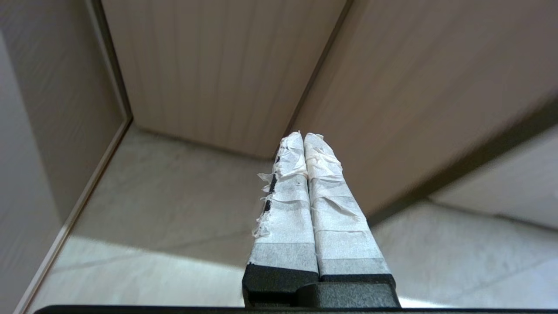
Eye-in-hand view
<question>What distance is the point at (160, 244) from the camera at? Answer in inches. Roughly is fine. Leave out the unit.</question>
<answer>29</answer>
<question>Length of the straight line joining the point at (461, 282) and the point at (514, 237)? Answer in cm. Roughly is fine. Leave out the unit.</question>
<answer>35</answer>
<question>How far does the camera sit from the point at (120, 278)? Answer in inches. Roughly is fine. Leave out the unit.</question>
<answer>27</answer>
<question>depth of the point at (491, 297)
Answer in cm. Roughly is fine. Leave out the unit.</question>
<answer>91</answer>
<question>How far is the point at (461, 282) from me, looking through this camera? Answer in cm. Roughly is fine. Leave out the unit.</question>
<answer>91</answer>
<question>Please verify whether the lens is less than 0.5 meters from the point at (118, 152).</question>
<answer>No.</answer>
